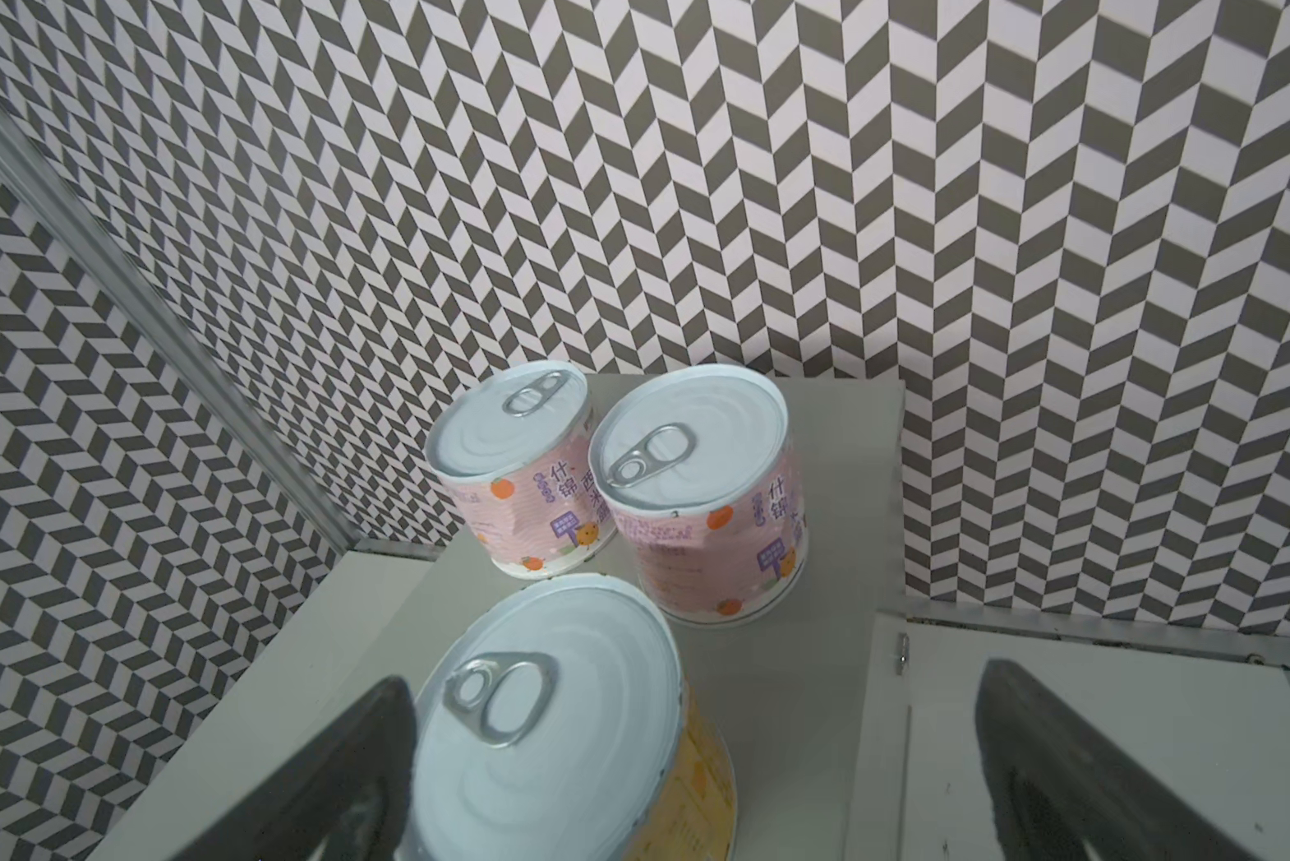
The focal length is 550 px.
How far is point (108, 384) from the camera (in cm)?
66.3
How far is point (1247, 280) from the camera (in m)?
0.33
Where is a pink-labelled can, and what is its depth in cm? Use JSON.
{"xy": [689, 458], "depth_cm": 19.3}
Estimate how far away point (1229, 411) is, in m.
0.37
